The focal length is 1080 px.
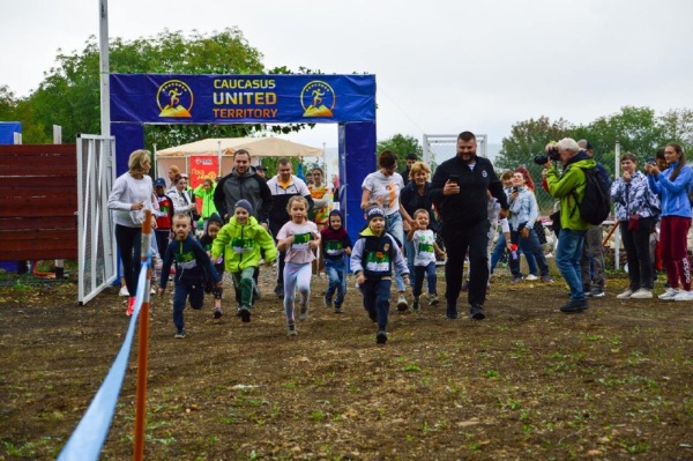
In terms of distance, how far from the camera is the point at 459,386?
817cm

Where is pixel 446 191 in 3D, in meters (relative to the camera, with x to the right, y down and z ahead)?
(1.11, -0.43, 11.91)

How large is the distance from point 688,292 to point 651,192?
143 cm

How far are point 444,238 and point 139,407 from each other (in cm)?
765

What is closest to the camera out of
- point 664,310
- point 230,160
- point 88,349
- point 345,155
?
point 88,349

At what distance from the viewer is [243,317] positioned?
12266mm

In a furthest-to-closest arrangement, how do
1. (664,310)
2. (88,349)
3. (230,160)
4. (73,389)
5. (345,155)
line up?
1. (230,160)
2. (345,155)
3. (664,310)
4. (88,349)
5. (73,389)

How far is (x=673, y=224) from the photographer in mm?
13930

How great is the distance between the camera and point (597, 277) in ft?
50.2

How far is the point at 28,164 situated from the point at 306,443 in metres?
13.5

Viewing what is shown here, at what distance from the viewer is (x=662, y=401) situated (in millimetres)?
7531

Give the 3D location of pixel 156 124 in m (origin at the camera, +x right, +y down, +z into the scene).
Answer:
(-3.27, -1.83, 18.53)

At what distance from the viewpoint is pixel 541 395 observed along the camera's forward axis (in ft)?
25.6

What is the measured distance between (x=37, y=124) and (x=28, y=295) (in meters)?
39.1

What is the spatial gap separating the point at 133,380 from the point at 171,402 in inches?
45.1

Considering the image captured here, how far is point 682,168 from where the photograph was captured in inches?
547

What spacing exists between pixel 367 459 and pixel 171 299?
10.0 metres

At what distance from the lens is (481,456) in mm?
6188

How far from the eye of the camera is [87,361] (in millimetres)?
10117

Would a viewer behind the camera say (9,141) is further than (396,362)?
Yes

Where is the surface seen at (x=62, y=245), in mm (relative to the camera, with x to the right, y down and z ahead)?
(-4961, 263, 18812)

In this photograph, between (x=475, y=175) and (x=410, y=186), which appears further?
(x=410, y=186)

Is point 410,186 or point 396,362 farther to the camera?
point 410,186
